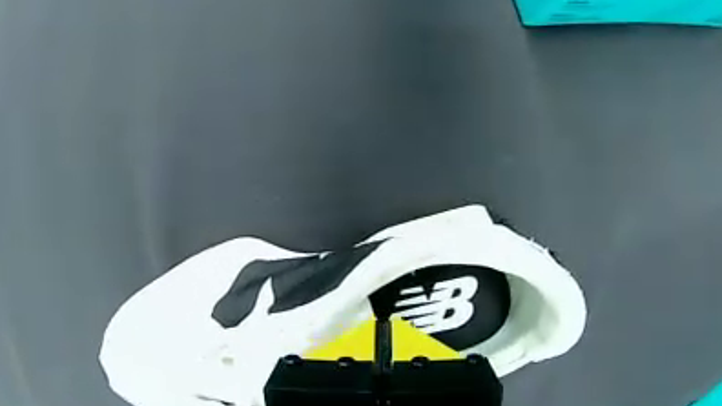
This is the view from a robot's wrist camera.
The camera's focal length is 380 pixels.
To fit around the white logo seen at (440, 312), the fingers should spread 39mm.
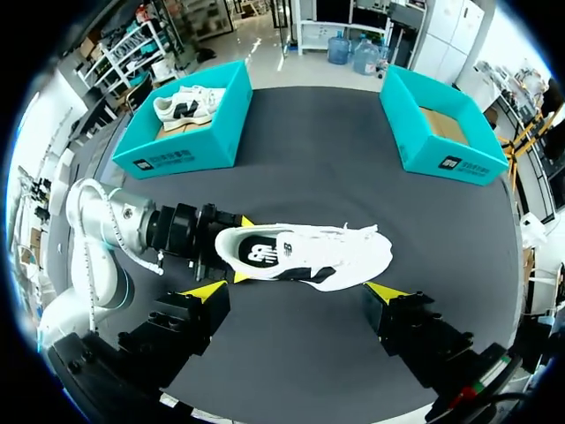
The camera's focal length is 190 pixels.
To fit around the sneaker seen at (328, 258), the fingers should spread 87mm.
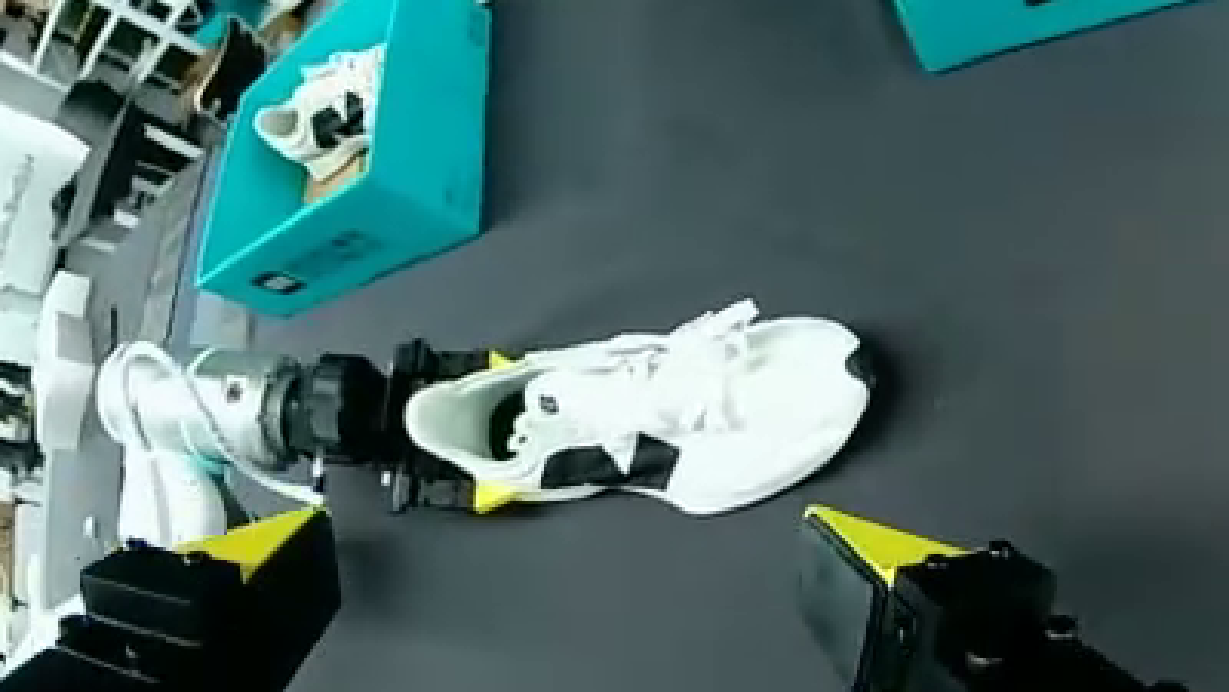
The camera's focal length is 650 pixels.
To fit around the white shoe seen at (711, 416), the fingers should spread 104mm.
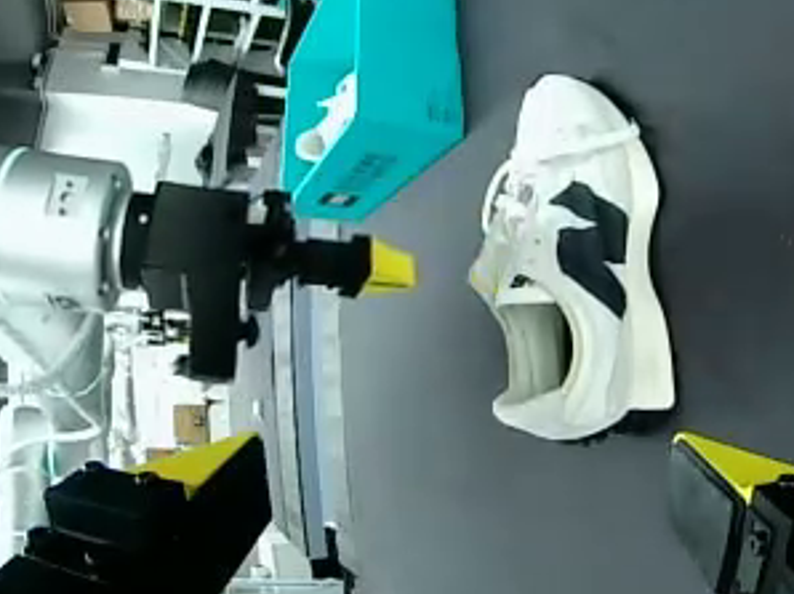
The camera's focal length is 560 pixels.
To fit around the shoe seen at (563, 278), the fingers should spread 128mm.
